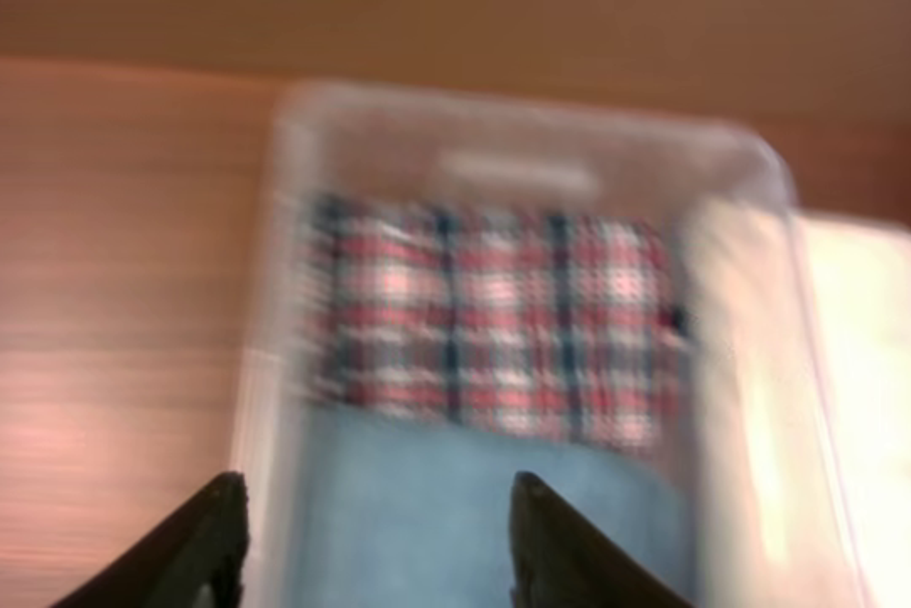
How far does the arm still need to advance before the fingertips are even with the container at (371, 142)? ~260 mm
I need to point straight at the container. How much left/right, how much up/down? left: 6 mm, then up: 16 mm
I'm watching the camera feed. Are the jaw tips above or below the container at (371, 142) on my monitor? below
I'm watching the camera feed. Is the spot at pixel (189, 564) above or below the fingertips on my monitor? below
